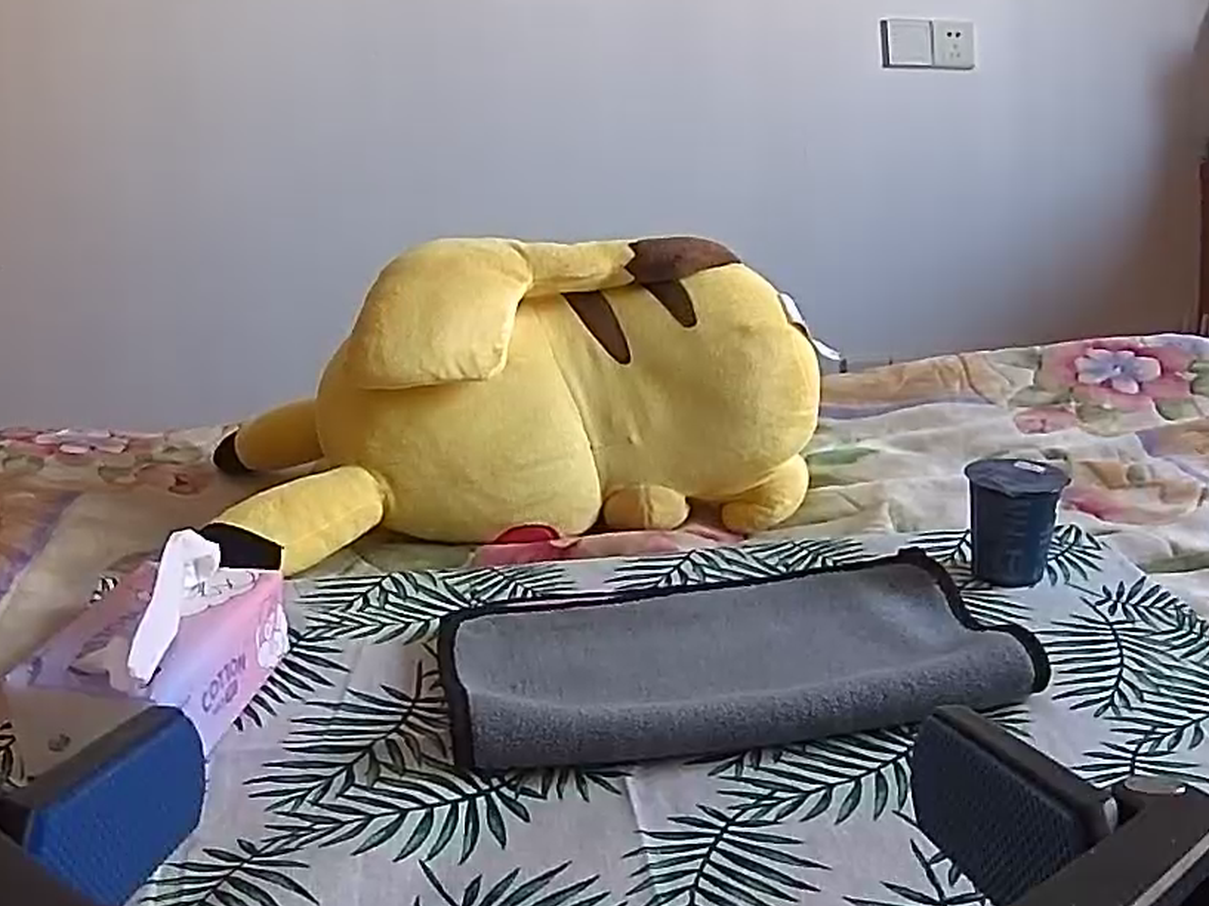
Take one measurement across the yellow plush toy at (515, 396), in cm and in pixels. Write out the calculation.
True size ≈ 21.3 cm
Opposite edges: (502, 240), (527, 525)
Apparent size = √((527 − 502)² + (525 − 240)²) = 286 px
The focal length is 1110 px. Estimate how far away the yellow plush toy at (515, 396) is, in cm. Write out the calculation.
Distance = focal length × true size / apparent size = 1110 × 21.3 / 286 = 82.7 cm
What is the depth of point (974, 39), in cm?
172.3
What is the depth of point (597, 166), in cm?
175.8
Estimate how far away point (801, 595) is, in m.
0.63
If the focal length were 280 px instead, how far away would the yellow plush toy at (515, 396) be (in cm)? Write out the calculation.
Distance = focal length × true size / apparent size = 280 × 21.3 / 286 = 20.9 cm
